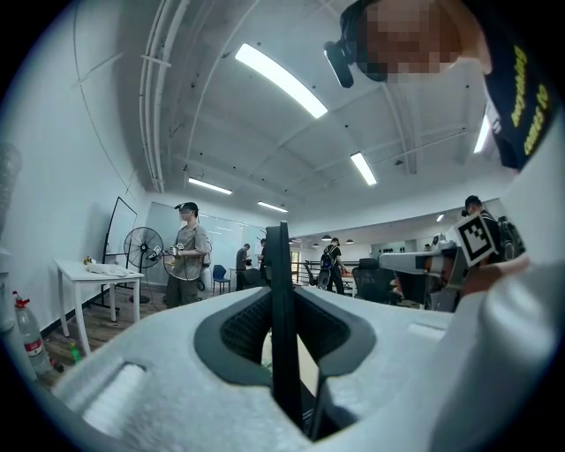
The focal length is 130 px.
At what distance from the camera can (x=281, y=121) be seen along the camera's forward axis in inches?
93.18

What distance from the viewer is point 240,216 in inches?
196.88

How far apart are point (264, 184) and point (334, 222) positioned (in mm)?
2887

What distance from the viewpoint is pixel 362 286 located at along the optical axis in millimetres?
1730

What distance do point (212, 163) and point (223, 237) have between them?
2462 millimetres

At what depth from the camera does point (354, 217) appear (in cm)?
416.2

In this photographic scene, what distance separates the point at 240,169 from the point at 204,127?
67.84 inches

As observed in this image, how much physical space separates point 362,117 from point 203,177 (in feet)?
15.445

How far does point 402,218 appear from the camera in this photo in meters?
3.076

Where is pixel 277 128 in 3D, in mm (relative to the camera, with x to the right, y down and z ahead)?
(-108, -2093, 2544)

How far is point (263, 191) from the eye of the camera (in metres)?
4.894

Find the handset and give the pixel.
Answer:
(283,300)

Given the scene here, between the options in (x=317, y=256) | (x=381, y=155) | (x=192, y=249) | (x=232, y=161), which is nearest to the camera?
(x=192, y=249)

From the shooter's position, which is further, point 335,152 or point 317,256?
point 317,256

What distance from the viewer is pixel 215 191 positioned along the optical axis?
14.741 feet

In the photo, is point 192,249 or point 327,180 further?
point 327,180

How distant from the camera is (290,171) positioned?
4041 millimetres

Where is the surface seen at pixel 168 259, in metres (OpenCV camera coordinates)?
(-3.225, 0.989, 3.020)
